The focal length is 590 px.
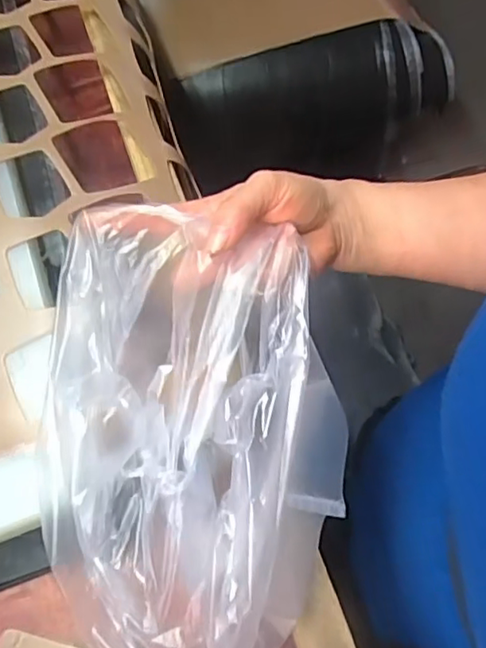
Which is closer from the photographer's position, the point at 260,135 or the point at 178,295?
the point at 178,295

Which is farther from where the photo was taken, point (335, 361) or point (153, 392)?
point (335, 361)

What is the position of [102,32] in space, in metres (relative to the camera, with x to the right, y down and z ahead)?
(-0.133, -0.276, 0.561)

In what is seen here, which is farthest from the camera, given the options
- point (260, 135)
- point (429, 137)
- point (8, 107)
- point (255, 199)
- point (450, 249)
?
point (429, 137)

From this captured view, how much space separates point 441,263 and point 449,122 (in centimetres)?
121.2

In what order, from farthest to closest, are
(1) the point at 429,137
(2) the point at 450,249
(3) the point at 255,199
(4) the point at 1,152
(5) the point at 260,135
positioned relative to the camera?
(1) the point at 429,137 → (5) the point at 260,135 → (4) the point at 1,152 → (2) the point at 450,249 → (3) the point at 255,199

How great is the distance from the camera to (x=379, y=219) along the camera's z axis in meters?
0.381

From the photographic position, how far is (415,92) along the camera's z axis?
1.190 m

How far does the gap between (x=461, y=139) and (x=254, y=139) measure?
1.904 feet

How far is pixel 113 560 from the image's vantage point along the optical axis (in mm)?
329

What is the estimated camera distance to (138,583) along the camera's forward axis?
12.72 inches

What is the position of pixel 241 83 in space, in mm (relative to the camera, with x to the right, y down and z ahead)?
(-2, -473, 1156)

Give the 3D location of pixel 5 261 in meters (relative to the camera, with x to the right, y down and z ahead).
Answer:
(-0.176, -0.047, 0.447)

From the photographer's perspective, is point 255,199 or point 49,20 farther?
point 49,20

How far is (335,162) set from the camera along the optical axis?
134.5 centimetres

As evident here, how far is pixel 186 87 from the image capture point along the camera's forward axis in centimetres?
112.4

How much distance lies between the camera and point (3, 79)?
1.681 ft

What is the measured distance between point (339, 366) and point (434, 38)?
2.398ft

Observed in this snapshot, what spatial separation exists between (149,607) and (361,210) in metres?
0.264

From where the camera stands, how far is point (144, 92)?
538 mm

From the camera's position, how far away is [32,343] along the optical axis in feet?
1.366

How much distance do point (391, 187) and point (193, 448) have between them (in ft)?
0.722

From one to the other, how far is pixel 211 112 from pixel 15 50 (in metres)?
0.648
